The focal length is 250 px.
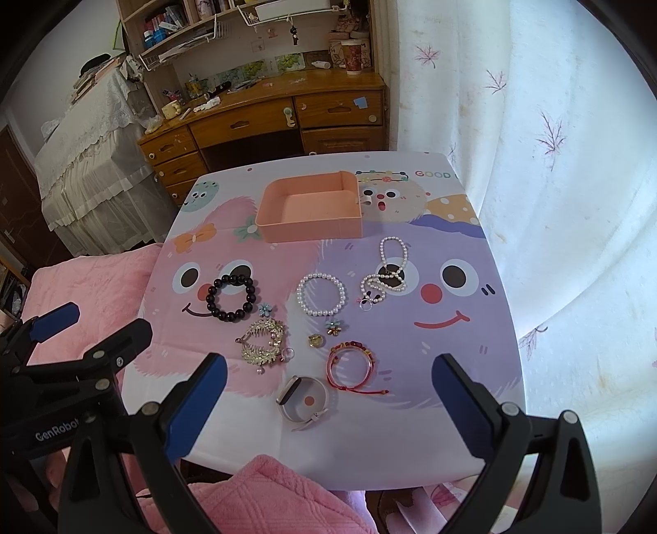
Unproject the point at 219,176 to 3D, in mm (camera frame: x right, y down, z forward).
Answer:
(-296, -284, 583)

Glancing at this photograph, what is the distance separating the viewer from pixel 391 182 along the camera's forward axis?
1.582 feet

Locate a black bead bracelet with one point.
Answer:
(234,298)

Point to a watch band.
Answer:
(303, 397)

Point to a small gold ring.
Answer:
(315, 340)

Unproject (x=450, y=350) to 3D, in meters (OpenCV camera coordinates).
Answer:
(0.163, 0.091, 0.304)

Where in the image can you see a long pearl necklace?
(389, 277)

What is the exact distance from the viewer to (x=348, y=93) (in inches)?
29.07

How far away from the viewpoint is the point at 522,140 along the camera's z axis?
0.676 ft

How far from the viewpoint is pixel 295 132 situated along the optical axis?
957mm

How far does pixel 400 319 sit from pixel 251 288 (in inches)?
8.98

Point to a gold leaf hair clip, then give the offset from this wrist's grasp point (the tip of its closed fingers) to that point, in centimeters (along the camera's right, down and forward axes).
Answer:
(263, 342), offset (-9.6, 4.8, 21.4)

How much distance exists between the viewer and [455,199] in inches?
17.41

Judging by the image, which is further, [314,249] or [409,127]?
[409,127]

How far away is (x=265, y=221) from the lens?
0.430 meters

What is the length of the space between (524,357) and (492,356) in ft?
0.172

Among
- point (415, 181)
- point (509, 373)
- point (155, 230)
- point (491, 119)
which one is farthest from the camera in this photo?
point (155, 230)

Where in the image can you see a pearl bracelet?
[321,295]

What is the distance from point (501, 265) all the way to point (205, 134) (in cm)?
117.8

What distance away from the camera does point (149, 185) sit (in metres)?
1.085

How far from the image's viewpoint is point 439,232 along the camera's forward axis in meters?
0.403

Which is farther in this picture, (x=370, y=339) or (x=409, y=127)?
(x=409, y=127)

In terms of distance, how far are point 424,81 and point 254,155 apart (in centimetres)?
93.2
